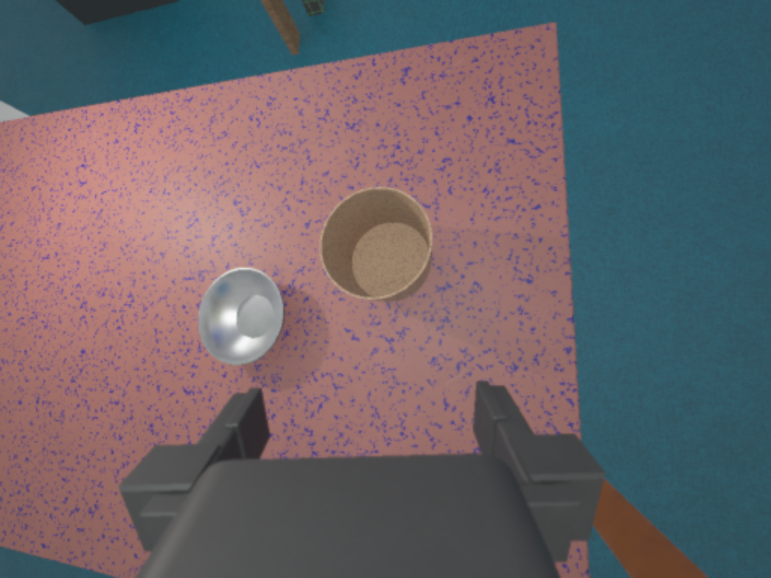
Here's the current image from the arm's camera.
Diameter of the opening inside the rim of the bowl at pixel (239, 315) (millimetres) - 115 mm
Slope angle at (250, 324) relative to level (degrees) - 0 deg
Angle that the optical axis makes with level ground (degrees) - 75 deg
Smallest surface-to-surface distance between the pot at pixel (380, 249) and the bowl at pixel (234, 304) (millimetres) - 81 mm
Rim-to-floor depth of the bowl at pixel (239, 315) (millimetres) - 29 mm
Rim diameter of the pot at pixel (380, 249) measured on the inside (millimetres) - 109 mm
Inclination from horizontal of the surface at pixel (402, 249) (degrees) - 0 deg
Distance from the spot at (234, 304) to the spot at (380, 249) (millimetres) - 209 mm
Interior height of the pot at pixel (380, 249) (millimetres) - 76 mm
